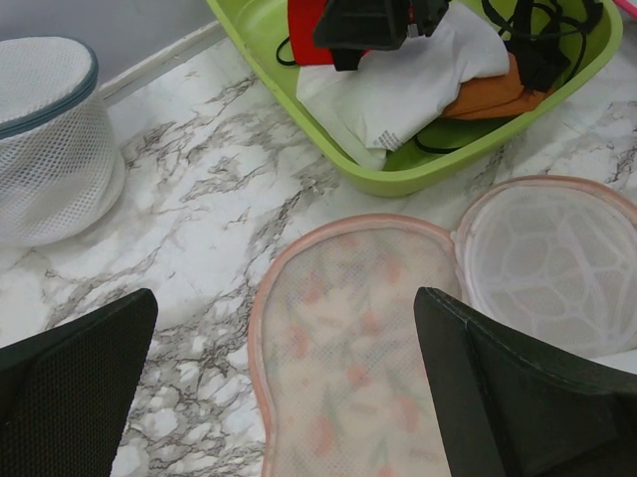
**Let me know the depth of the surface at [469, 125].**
Roughly 0.404 meters

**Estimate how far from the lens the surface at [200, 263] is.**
Roughly 0.404 meters

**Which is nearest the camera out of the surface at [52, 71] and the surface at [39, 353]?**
The surface at [39, 353]

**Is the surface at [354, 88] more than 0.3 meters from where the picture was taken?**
Yes

